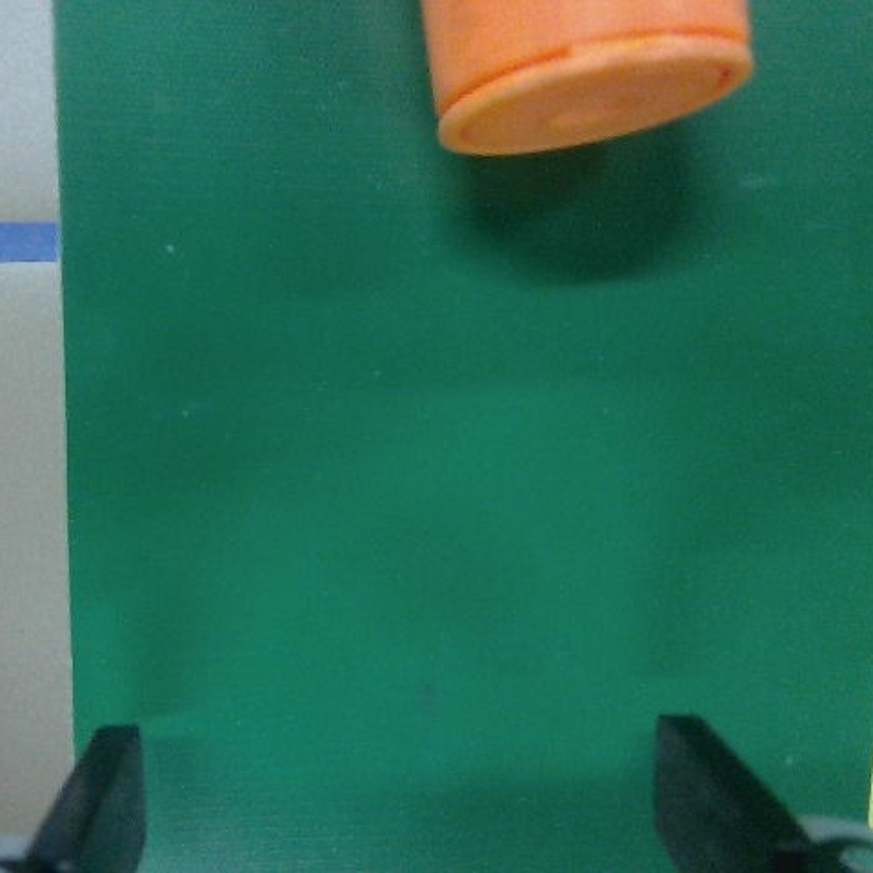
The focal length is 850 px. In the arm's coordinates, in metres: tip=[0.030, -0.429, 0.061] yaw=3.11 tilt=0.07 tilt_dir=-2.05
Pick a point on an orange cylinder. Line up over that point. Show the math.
Orange cylinder: at (531, 73)
Where the gripper would land: (393, 741)
Gap right in the image ≈ 0.019 m
Gap up in the image ≈ 0.110 m
Image right, in the arm's axes = (cos(yaw), sin(yaw)) = (cos(3.11), sin(3.11)) = (-1.000, 0.032)
Image up, in the arm's axes = (-sin(yaw), cos(yaw)) = (-0.032, -1.000)
Move = gap right × image right + gap up × image up = 0.019 × (-1.000, 0.032) + 0.110 × (-0.032, -1.000) = (-0.023, -0.109) m
Goal = tip + move = (0.030, -0.429) + (-0.023, -0.109) = (0.007, -0.538) m
Length of the move = √((-0.023)² + (-0.109)²) = 0.111 m
Lined up already (within 0.02 m)? 0.111 ≥ 0.02, so no
